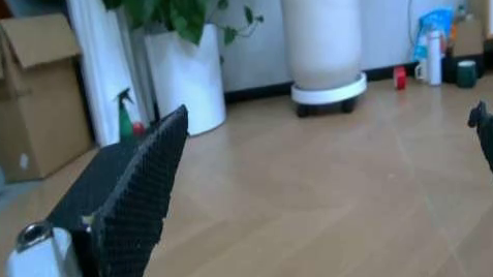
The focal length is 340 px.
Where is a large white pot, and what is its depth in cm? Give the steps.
Position in the image: (185, 69)
Edges: (154, 87), (221, 76)
Span in pixels = sqrt((221 - 154)^2 + (87 - 76)^2) = 68 px
Physical span: about 34.9 cm
Depth = focal length * physical span / span in pixels = 340 * 34.9 / 68 = 174.5 cm
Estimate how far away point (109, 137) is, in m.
1.783
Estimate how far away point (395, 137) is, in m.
1.321
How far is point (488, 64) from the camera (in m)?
1.975
